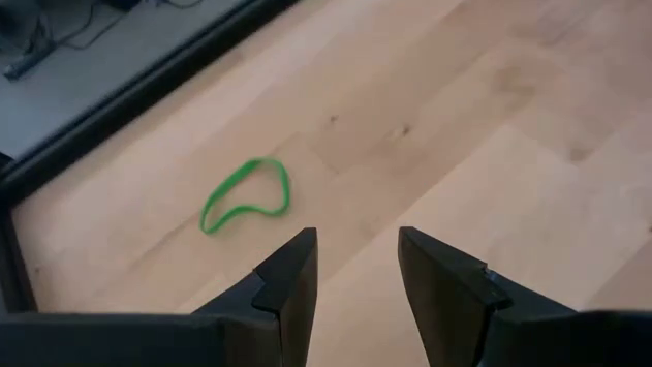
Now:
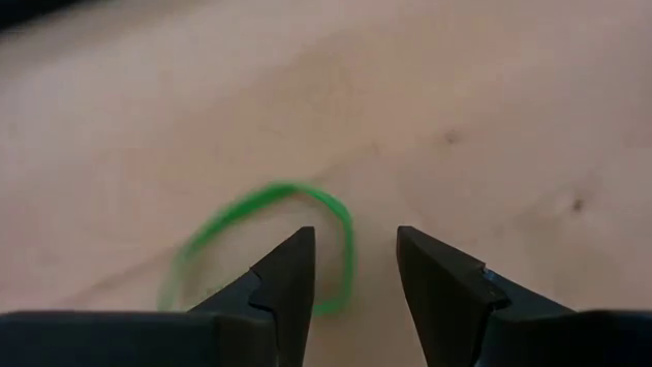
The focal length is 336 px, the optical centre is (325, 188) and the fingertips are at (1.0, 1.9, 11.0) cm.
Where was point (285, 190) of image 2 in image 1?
[256, 162]
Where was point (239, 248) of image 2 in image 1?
[234, 198]
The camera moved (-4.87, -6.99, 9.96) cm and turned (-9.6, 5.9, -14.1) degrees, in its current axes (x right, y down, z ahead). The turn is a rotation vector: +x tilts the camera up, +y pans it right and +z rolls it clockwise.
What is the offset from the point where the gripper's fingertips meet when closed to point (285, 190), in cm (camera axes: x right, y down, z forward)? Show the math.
Match in image 1: (256, 162)
Lens distortion: small
Without the rotation = (256, 162) rotated by (9.6, -5.9, 14.1) degrees = (233, 81)
Disparity in y = 81 - 190 = -109 px
Pixels from centre = 81 - 188 = -107 px
Depth = (focal length · move down - pixels from centre · move ahead) / disparity = (336 · (-6.99) - (-107) · 9.96) / (-109) = (-2348.64 - (-1065.72)) / (-109) = -1282.92 / (-109) = 11.8 cm
Right of the camera = (x - centre x) · depth / focal length = (285 - 325) · 11.8 / 336 = -1.4 cm
Down from the camera = (y - centre y) · depth / focal length = (190 - 188) · 11.8 / 336 = 0.1 cm
From the fingertips = (right, down, depth) - fingertips = (-1.4, 0.1, 11.8) - (1.0, 1.9, 11.0) = (-2.4, -1.8, 0.8) cm
Would closing now pinch that exact spot? maybe
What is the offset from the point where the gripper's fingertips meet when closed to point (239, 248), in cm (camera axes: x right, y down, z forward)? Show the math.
Match in image 1: (234, 198)
Lens distortion: small
Without the rotation = (234, 198) rotated by (9.6, -5.9, 14.1) degrees = (202, 113)
Disparity in y = 113 - 248 = -135 px
Pixels from centre = 113 - 188 = -75 px
Depth = (focal length · move down - pixels from centre · move ahead) / disparity = (336 · (-6.99) - (-75) · 9.96) / (-135) = (-2348.64 - (-747)) / (-135) = -1601.64 / (-135) = 11.9 cm
Right of the camera = (x - centre x) · depth / focal length = (239 - 325) · 11.9 / 336 = -3.0 cm
Down from the camera = (y - centre y) · depth / focal length = (248 - 188) · 11.9 / 336 = 2.1 cm
From the fingertips = (right, down, depth) - fingertips = (-3.0, 2.1, 11.9) - (1.0, 1.9, 11.0) = (-4.0, 0.2, 0.9) cm
Would closing now pinch that exact spot? maybe
